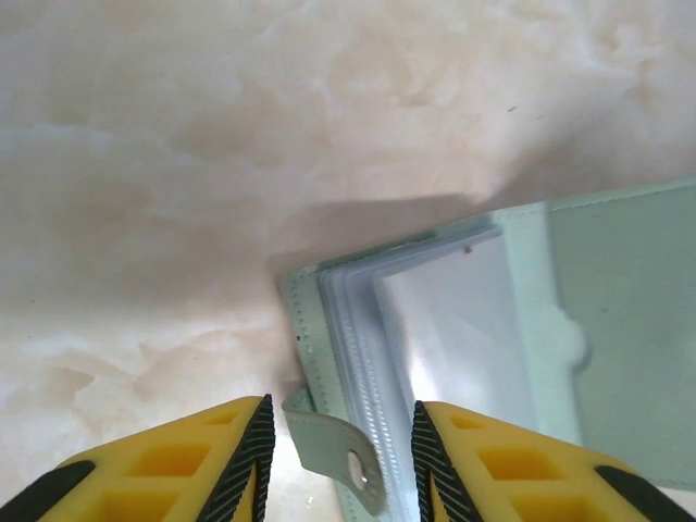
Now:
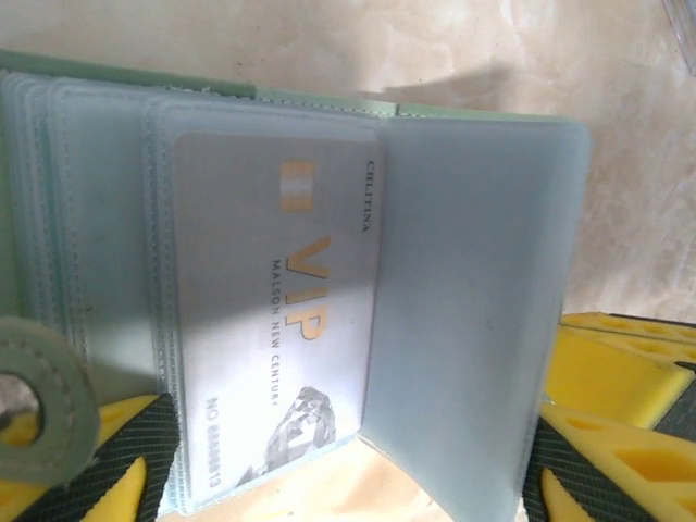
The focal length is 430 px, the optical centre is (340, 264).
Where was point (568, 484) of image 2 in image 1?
on the gripper
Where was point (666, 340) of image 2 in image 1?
out of view
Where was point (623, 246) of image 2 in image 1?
out of view
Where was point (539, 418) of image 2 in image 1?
on the gripper
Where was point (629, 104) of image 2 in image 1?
out of view
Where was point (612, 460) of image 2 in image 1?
on the gripper
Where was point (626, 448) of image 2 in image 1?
on the gripper
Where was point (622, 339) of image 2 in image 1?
out of view
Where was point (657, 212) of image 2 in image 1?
out of view
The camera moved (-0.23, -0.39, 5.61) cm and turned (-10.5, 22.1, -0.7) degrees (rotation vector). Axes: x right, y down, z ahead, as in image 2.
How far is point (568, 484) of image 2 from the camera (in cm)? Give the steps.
Same point in image 1: it moves with the camera, so can't triangulate
Depth ≈ 7.4 cm
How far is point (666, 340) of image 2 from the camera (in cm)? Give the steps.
Same point in image 1: out of view, so can't triangulate
Depth ≈ 13.2 cm
